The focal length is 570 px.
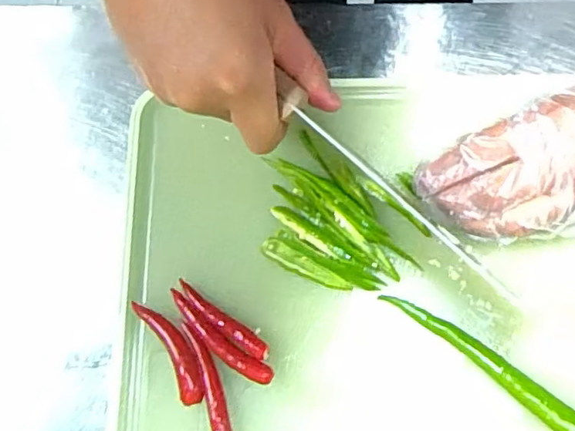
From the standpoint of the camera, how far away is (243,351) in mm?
328

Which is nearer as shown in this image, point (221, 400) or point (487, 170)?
point (487, 170)

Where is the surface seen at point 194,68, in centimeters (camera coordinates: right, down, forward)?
(-4.3, -6.8, 26.7)

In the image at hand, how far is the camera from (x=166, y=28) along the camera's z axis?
26.7 cm

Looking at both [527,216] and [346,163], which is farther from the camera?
[346,163]

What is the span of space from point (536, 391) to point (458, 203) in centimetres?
11.1

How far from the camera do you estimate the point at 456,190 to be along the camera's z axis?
29.5cm

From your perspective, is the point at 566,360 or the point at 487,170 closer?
the point at 487,170

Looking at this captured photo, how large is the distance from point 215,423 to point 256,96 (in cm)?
18.1

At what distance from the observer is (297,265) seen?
342mm

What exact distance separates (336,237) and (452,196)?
7.4cm

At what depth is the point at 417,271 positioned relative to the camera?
338 millimetres

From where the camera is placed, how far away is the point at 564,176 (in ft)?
0.893

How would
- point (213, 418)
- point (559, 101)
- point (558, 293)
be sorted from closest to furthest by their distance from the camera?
point (559, 101)
point (213, 418)
point (558, 293)

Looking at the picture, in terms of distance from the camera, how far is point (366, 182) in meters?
0.347

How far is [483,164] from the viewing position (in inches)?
11.20

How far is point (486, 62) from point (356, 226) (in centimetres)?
14.4

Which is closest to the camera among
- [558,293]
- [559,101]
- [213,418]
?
[559,101]

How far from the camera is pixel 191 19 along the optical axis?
0.263 meters

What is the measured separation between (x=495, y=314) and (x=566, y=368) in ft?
0.237

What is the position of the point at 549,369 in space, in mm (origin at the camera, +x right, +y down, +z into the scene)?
(166, 98, 357)

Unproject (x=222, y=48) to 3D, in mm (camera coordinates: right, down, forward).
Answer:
(-29, -76, 263)

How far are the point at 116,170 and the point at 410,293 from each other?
0.875 metres
